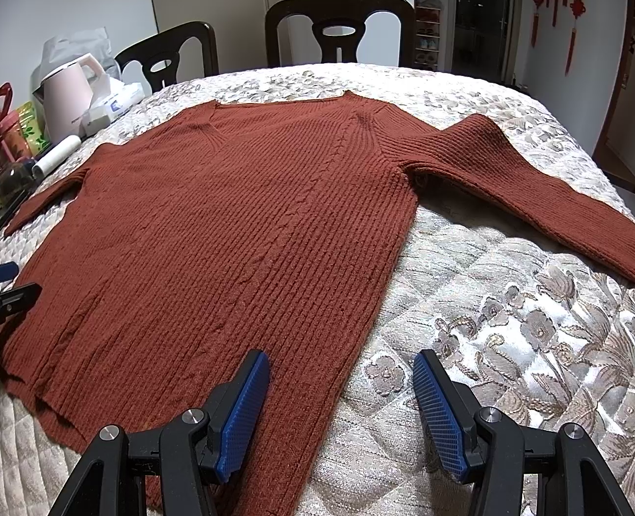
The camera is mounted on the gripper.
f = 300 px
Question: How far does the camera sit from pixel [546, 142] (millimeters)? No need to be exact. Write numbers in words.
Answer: two hundred fifty millimetres

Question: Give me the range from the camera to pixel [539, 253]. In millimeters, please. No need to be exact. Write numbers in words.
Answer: one hundred fifty millimetres

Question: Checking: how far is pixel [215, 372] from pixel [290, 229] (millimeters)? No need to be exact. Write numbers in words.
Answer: eighty-six millimetres

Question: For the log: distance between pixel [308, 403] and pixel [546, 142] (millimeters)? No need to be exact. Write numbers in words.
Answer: three hundred fifty-four millimetres

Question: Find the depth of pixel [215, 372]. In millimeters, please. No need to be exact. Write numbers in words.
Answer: one hundred eighteen millimetres

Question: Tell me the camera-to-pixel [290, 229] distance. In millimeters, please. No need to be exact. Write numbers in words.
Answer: one hundred sixty-eight millimetres

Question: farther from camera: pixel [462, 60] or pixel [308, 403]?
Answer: pixel [462, 60]

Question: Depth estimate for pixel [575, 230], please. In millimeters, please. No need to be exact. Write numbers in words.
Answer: one hundred forty-nine millimetres

